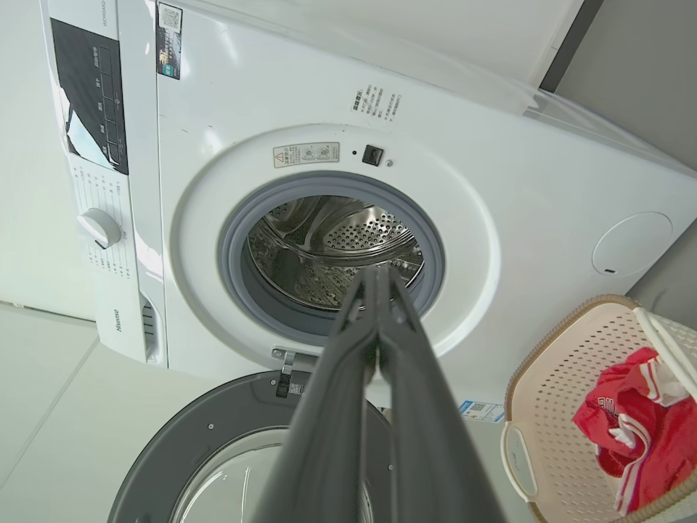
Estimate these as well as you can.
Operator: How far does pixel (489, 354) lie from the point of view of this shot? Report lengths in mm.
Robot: 635 mm
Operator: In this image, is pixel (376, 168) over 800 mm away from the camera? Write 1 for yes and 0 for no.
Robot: 0
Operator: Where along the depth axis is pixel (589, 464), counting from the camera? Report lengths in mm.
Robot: 527 mm
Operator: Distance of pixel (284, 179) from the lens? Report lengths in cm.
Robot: 46.5 cm
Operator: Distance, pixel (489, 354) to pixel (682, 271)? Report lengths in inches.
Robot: 12.6 in
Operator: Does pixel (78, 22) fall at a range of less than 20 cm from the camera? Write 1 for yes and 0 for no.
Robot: 0
